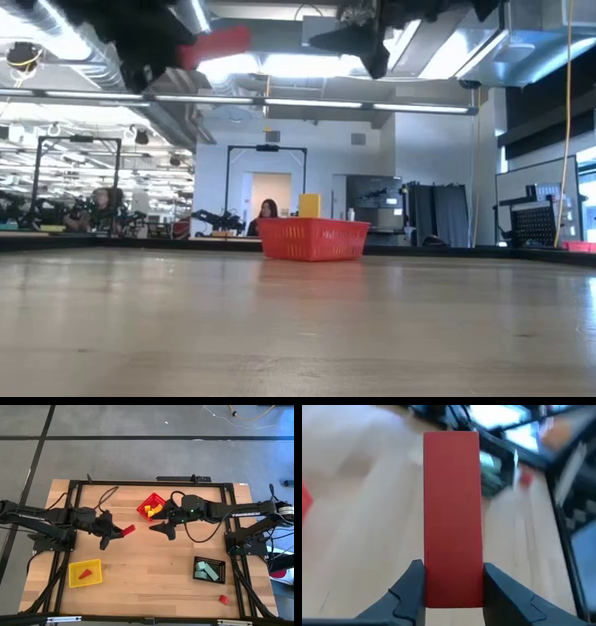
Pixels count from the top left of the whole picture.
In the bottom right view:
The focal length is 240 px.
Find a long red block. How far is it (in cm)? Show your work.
Pixel: (451, 506)
Endpoints: (452, 431), (454, 607)
Apparent size = sqrt((454 - 452)**2 + (607 - 431)**2) = 176 px
Physical size ~ 7.3 cm
Depth = focal length * physical size / apparent size = 240 * 7.3 / 176 = 10.0 cm
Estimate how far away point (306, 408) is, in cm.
47.1
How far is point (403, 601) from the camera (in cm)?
6.8
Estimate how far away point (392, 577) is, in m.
0.341
